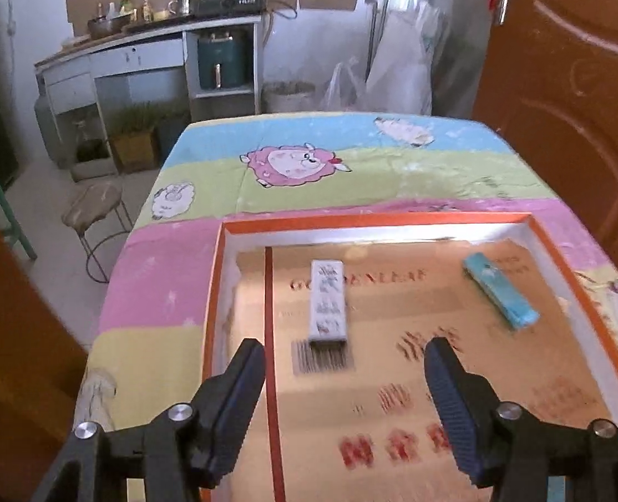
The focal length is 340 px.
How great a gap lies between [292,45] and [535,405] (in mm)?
1964

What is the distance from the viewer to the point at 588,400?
0.580 feet

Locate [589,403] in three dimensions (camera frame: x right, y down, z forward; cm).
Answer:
(21.1, 11.9, 17.5)

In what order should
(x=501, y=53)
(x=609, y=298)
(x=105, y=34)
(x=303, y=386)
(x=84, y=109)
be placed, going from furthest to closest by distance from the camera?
(x=84, y=109), (x=105, y=34), (x=501, y=53), (x=609, y=298), (x=303, y=386)

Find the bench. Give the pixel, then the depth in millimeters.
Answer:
[92, 205], 1010 millimeters

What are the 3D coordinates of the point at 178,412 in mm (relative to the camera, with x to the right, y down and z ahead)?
(-35, 41, 76)

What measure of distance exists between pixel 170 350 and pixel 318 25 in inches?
75.81

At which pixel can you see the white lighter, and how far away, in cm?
(329, 302), 23.8 cm

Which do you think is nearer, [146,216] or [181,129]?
[146,216]

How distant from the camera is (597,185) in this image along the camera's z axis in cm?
50.2

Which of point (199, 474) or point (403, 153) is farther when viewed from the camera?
point (403, 153)

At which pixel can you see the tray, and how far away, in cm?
(379,219), 28.7 cm

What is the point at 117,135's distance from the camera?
1553 mm

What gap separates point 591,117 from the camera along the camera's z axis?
48.3 cm

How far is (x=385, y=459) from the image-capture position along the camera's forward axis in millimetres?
170

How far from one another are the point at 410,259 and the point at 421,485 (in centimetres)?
18.6

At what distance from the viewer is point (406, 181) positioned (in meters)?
0.384

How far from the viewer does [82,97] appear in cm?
131.8

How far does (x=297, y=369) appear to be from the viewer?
214mm

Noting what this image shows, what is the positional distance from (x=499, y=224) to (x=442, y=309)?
12.1 centimetres
